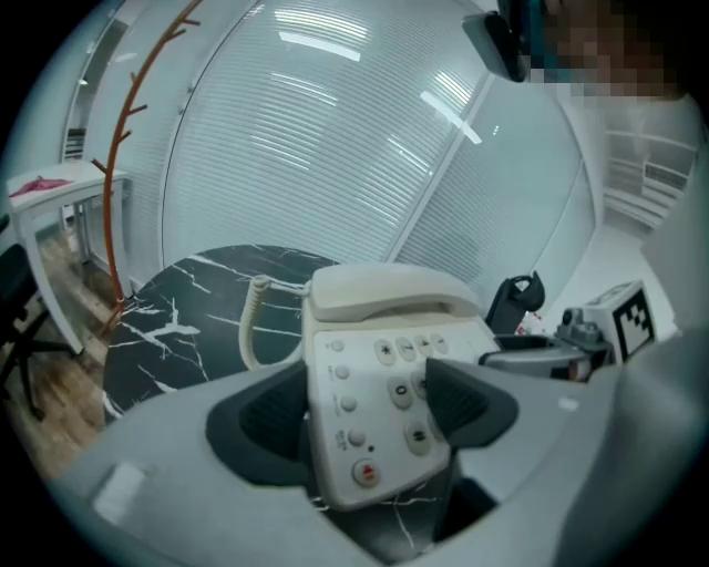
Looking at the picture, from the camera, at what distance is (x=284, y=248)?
590mm

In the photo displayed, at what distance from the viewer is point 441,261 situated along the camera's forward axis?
0.84 meters

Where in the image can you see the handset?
(381, 294)

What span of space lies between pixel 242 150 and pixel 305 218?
0.39 metres

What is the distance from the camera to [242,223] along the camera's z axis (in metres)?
0.60

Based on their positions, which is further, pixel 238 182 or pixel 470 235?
pixel 470 235

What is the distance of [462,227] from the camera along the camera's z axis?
0.76 meters

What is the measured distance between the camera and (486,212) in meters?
0.73

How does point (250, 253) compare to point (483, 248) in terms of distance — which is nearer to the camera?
point (250, 253)

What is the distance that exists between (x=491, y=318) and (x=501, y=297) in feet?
0.36

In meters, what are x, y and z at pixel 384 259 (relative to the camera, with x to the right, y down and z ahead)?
(0.127, -0.109, 0.780)

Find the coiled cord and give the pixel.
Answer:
(249,322)

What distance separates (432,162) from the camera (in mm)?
598

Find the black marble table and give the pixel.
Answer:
(166, 322)

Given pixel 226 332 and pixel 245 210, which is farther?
pixel 245 210

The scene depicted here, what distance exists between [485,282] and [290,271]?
118.6 cm

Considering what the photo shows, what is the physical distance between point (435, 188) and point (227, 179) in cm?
88.9

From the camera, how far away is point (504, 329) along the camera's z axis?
0.71m

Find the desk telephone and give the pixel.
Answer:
(381, 331)

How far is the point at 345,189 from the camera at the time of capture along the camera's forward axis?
61.6cm

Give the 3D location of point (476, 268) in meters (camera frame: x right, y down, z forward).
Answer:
(0.736, -0.087, 0.910)
